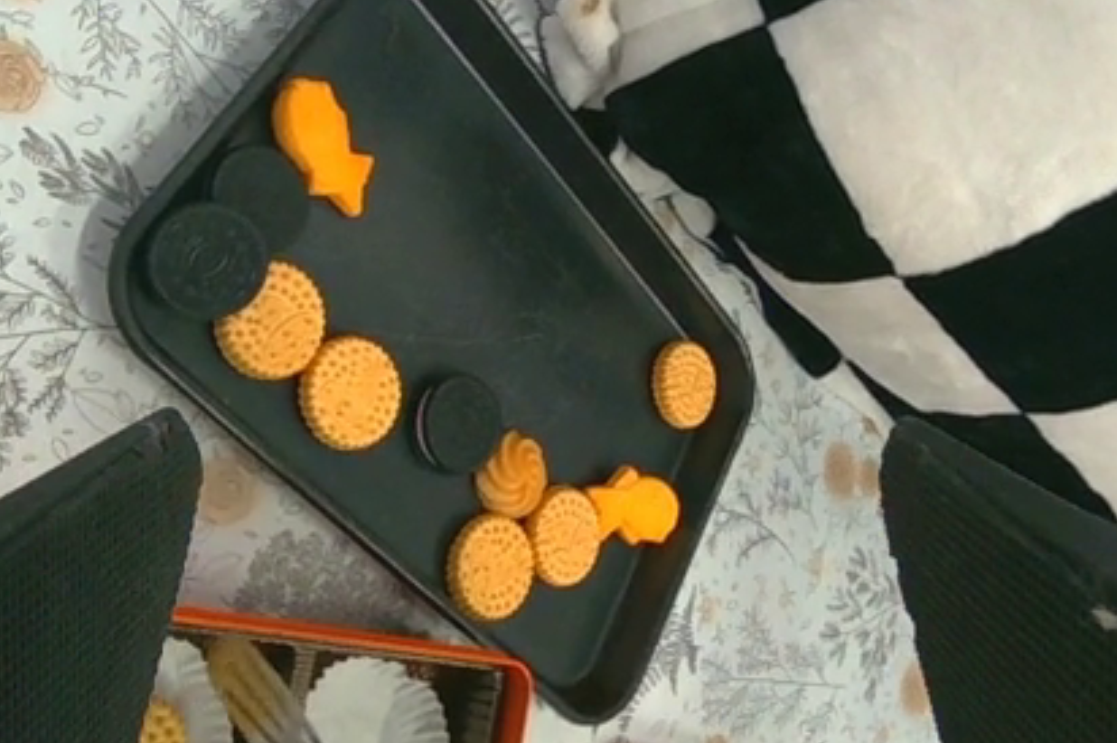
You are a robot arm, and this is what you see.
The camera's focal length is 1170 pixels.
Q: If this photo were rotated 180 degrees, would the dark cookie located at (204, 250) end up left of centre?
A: no
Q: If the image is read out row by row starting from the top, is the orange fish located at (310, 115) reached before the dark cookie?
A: yes
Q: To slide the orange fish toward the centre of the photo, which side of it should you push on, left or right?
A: left
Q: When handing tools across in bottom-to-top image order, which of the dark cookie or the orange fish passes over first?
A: the dark cookie
